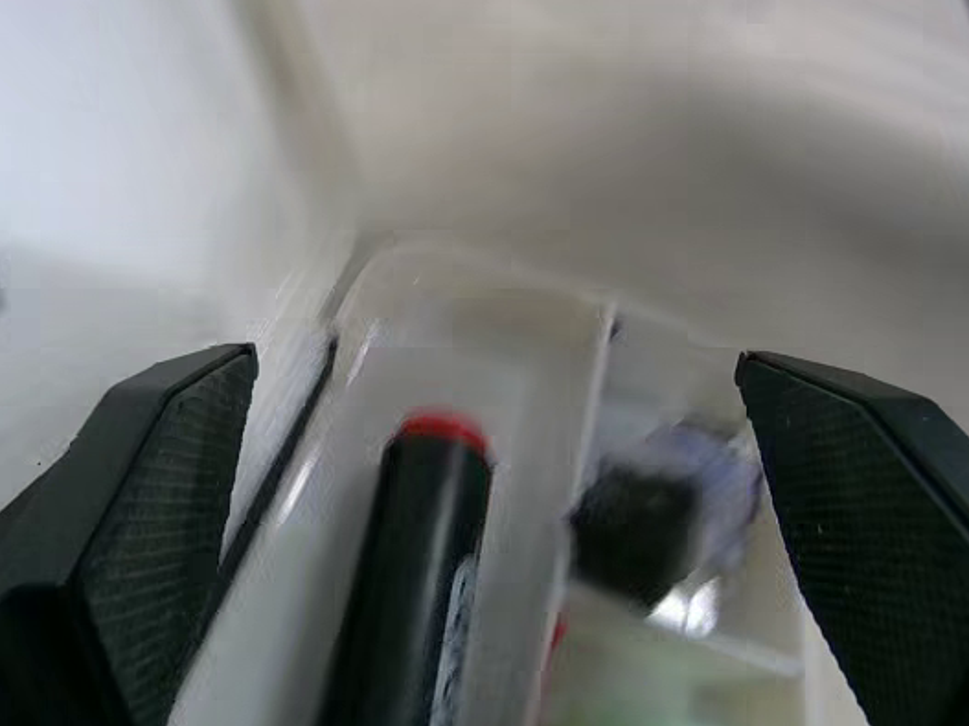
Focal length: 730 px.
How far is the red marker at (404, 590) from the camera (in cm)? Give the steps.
True span: about 1.9 cm
Opposite edges: (354, 582), (472, 601)
Span in pixels = sqrt((472 - 354)^2 + (601 - 582)^2) = 120 px
Distance = focal length * true span / span in pixels = 730 * 1.9 / 120 = 11.6 cm
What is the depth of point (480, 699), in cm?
11.4
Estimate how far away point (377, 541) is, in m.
0.118
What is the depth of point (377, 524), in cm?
12.0
